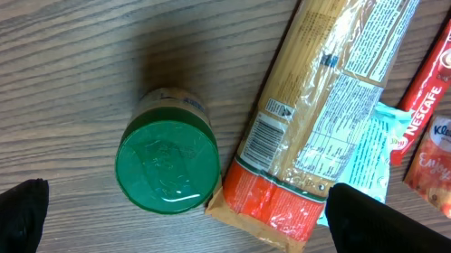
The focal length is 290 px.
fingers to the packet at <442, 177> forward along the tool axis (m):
0.121
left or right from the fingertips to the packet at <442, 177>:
right
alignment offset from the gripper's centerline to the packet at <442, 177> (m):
right 0.212, down 0.097
